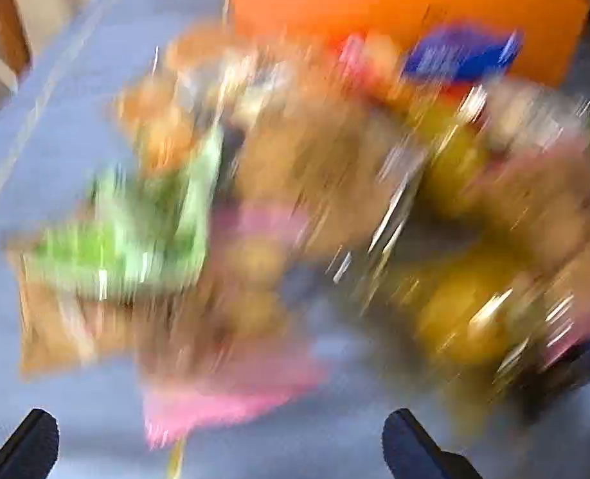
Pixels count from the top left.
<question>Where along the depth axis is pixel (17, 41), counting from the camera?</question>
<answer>approx. 37.7 cm</answer>
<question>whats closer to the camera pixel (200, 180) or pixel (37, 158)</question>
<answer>pixel (200, 180)</answer>
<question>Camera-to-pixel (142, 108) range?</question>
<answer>approx. 24.7 cm</answer>
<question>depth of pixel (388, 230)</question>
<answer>approx. 17.7 cm</answer>
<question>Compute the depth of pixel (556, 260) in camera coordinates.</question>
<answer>approx. 13.6 cm</answer>
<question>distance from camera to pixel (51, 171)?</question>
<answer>approx. 24.7 cm</answer>
